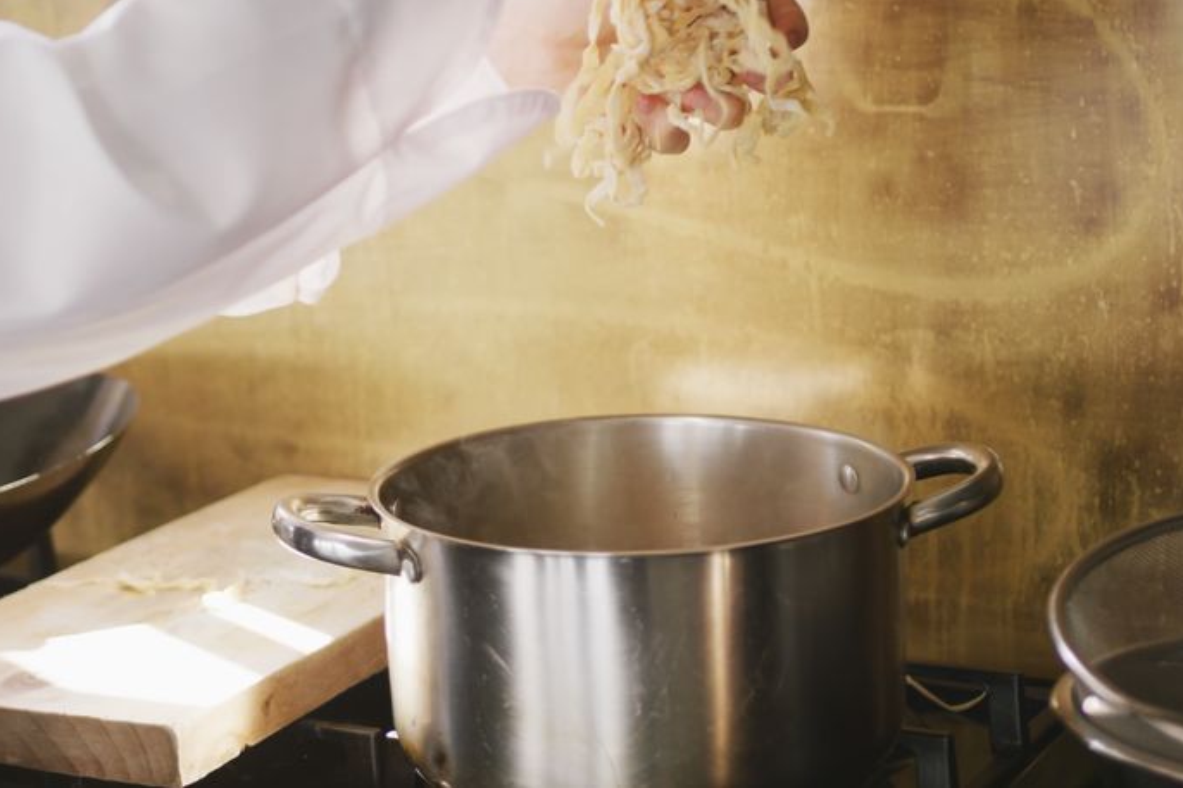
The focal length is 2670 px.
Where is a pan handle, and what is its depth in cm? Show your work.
Location: (340, 545)
Edges: (275, 507), (419, 569)
Size in the image = √((419 − 275)² + (569 − 507)²) = 157 px
Physical size ≈ 7.3 cm
Depth = focal length × physical size / size in the image = 2670 × 7.3 / 157 = 124.1 cm
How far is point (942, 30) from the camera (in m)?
1.405
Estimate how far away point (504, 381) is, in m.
1.595
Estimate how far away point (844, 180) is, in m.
1.446
